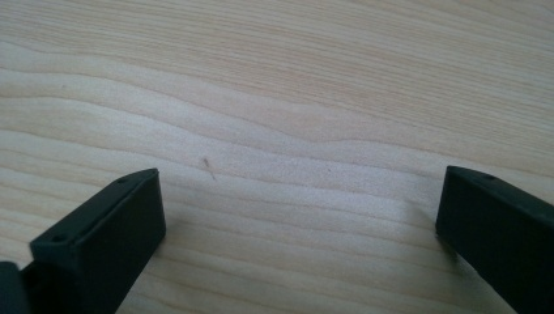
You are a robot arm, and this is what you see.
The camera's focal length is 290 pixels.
Not the pixel distance, the real one: how far is the spot at x=178, y=63 from the spot at x=328, y=258?
=> approx 4 inches
Is the spot at x=93, y=149 at less than 2 inches from the camera? Write 1 for yes and 0 for no.
=> 0
Checking: how far is the spot at x=93, y=149 from the spot at x=45, y=37?
=> It's about 3 inches.
Depth-wise, which is further back, the spot at x=45, y=37 or the spot at x=328, y=258?
=> The spot at x=45, y=37.
From the viewpoint of this shot, is the spot at x=178, y=63 under 2 inches away? Write 1 for yes and 0 for no.
=> 0
I need to know which of the spot at x=346, y=220 and the spot at x=126, y=93 is farther from the camera.
=> The spot at x=126, y=93 is deeper.
